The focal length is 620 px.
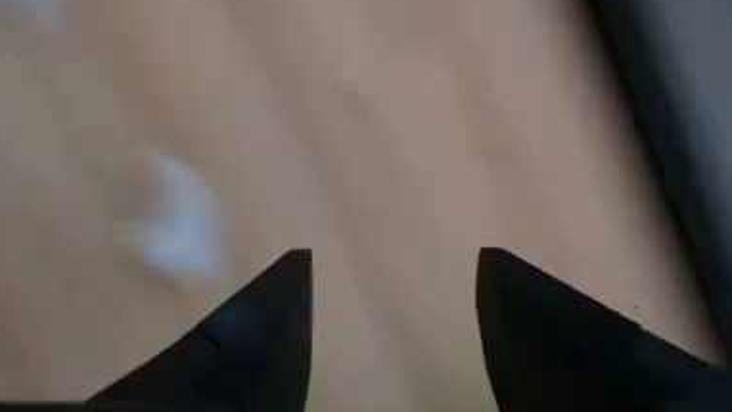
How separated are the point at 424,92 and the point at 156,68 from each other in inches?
3.55

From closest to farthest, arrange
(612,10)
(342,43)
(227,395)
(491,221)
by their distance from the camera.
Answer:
(227,395) → (342,43) → (491,221) → (612,10)

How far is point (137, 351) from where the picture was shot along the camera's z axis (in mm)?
165

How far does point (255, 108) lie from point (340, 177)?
0.04 meters

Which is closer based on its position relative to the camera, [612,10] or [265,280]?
[265,280]

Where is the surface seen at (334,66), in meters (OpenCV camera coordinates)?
(-0.010, -0.044, 0.195)

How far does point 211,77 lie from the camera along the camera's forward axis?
175mm

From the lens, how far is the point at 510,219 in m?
0.23

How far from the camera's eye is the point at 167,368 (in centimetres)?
6.4

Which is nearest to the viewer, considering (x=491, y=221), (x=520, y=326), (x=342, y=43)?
(x=520, y=326)

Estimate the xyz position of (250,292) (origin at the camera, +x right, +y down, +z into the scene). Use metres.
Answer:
(-0.016, 0.012, 0.085)

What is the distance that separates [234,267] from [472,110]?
102 mm

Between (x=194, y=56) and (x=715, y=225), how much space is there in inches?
8.70

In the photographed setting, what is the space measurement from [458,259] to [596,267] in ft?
0.23

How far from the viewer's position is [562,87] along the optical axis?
24.6 cm

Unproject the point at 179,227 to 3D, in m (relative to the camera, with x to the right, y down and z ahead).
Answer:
(-0.052, 0.006, 0.171)

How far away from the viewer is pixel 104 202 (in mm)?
161

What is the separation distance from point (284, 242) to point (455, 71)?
0.09 metres

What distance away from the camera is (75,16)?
0.512ft

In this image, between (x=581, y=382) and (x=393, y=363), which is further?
(x=393, y=363)

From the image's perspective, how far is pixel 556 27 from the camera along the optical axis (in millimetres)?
245

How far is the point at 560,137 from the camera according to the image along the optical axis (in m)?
0.24

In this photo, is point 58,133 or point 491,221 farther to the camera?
point 491,221
